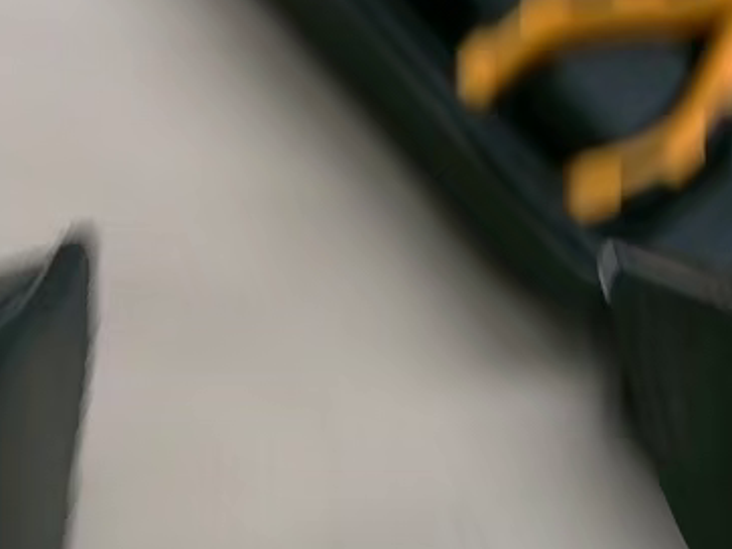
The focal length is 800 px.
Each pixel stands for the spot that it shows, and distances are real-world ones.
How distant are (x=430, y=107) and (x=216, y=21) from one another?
0.061m

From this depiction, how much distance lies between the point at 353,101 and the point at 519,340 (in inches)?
2.70

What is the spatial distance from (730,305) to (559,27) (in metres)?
0.125

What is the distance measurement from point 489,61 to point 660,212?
4.9 cm

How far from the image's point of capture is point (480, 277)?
0.556 feet

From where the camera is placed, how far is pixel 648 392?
9.0 cm

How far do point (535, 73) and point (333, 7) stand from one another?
0.163 ft

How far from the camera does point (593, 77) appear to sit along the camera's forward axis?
0.180 m

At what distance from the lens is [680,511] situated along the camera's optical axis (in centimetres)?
8.3

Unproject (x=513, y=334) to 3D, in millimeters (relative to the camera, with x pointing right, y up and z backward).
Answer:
(30, -12, -165)

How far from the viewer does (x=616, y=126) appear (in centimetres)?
17.5

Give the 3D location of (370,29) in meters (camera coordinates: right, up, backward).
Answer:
(0.001, 0.057, -0.182)

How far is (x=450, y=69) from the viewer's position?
0.178 meters

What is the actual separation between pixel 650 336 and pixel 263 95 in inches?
4.79

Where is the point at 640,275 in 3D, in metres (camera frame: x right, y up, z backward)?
(0.030, 0.000, -0.088)

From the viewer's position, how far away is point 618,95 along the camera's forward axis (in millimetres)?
179

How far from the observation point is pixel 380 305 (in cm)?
16.3

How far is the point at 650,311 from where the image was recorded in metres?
0.087
